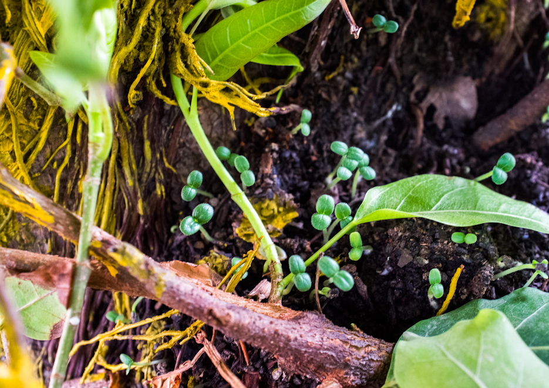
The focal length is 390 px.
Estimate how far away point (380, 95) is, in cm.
22.1
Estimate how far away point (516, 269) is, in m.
0.152
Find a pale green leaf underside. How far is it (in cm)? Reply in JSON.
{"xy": [37, 310], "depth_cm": 13.6}
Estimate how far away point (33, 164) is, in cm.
16.2
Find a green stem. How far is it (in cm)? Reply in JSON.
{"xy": [230, 186], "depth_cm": 16.4}
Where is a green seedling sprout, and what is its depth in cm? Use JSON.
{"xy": [132, 363], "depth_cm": 16.3}
